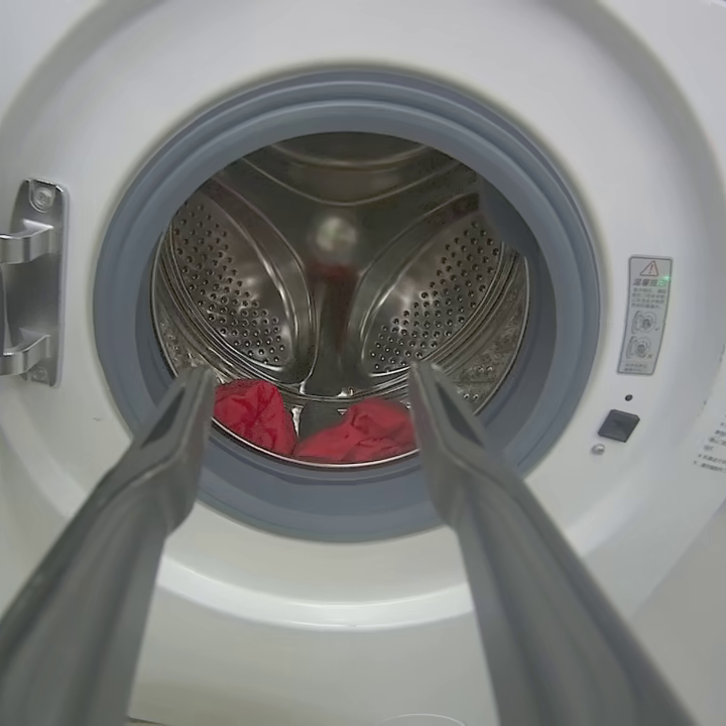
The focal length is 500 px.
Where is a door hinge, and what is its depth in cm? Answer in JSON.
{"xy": [25, 250], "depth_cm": 29.1}
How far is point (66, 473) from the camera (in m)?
0.394
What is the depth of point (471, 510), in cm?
7.5
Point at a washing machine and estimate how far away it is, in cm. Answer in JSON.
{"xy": [43, 203], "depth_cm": 30.4}
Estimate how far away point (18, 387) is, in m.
0.361
